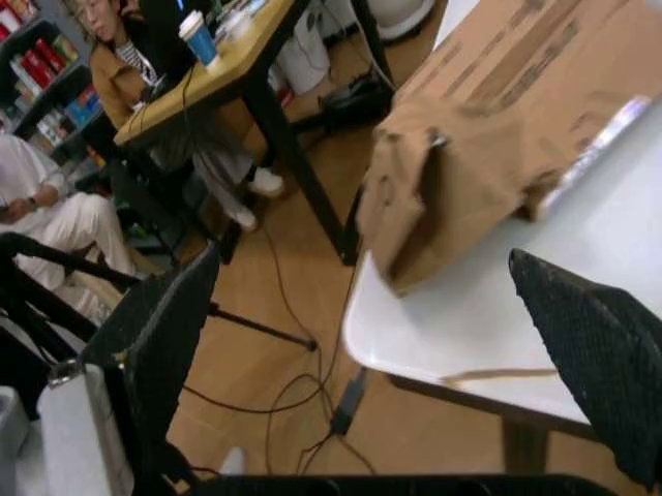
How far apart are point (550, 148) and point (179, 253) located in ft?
7.956

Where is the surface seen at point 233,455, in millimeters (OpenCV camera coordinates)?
(-346, 565, 1193)

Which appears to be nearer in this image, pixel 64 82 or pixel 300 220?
pixel 300 220

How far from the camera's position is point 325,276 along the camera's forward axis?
58.09 inches

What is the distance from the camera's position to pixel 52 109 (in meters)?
2.231

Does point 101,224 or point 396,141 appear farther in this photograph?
point 101,224

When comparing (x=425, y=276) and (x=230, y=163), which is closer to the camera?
(x=425, y=276)

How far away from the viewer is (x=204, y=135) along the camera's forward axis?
163.0cm

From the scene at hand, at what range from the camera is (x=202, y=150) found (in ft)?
5.405

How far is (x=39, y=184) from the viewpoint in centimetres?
191.2

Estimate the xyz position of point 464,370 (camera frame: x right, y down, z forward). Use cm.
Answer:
(7.4, 5.1, 18.1)

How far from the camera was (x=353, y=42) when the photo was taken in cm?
262.0

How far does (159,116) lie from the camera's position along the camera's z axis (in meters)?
1.276

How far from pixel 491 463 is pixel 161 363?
3.108 ft

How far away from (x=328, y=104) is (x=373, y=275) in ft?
5.896

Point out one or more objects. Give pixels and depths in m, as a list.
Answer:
- torn cardboard box [485,135]: 0.161 m

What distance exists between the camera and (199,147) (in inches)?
64.81

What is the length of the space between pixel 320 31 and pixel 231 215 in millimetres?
1524
